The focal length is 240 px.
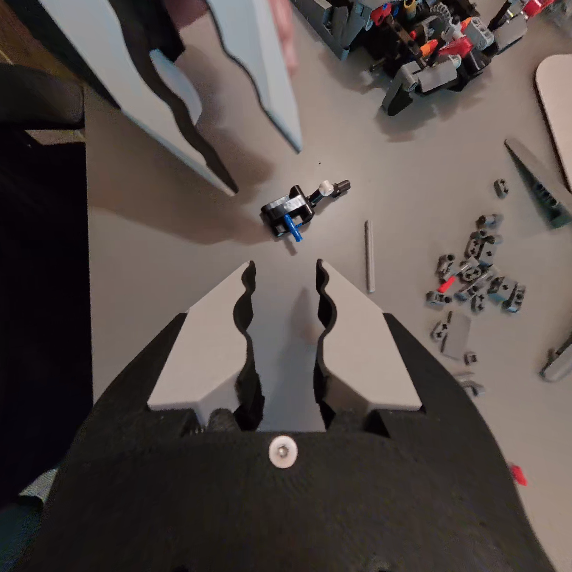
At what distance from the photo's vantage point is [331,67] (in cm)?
20.6

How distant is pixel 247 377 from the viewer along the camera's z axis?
71 mm

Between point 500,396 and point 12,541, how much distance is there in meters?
0.48

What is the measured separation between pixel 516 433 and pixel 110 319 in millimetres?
293

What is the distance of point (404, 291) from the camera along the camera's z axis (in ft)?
0.59

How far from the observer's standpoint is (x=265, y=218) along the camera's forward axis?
0.18 metres

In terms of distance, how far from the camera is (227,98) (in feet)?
0.63

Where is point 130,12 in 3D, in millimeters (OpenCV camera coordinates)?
(-68, -119, 105)

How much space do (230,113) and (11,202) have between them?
0.635 ft

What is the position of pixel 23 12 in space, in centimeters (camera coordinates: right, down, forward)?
(-10.5, -11.0, 9.6)

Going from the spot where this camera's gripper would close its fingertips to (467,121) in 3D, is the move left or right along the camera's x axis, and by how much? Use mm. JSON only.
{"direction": "right", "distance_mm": 157}

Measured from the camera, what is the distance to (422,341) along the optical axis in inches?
6.94

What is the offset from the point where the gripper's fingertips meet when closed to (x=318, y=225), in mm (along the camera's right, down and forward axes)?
(25, -32, 31)

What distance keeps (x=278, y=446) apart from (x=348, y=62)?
282 mm

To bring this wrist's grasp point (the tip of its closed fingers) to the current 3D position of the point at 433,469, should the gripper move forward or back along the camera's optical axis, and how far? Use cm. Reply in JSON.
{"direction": "back", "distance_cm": 10.5}

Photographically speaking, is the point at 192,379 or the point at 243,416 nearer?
the point at 192,379

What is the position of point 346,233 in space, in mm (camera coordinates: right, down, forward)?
(46, -40, 184)

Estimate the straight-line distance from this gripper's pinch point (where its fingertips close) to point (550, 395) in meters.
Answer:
0.22

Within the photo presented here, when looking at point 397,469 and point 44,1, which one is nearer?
point 397,469

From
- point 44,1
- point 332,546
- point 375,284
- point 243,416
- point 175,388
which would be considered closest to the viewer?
point 332,546

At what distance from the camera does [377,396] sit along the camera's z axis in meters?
0.06

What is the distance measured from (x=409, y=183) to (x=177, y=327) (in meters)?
0.20

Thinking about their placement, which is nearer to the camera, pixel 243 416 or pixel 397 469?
pixel 397 469

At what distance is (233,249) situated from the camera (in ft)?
0.57

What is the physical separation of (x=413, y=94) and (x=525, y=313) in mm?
203

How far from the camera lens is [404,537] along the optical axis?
0.129 feet

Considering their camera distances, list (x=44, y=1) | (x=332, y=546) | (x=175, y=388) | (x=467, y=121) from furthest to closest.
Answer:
1. (x=467, y=121)
2. (x=44, y=1)
3. (x=175, y=388)
4. (x=332, y=546)
